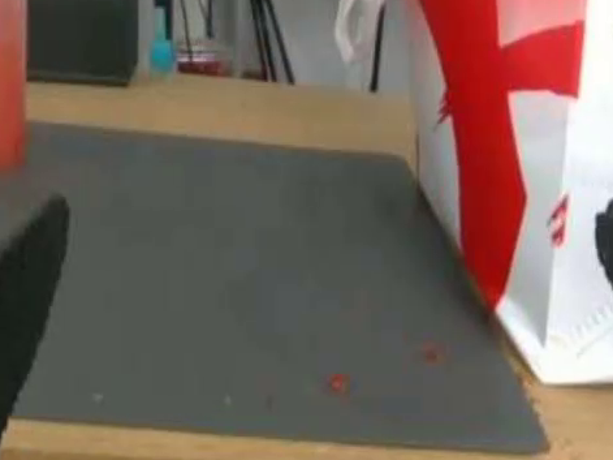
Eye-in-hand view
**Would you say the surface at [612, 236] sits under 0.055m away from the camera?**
No.

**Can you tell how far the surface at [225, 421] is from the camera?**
Approx. 0.327m.

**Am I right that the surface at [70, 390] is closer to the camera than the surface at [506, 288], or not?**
Yes.

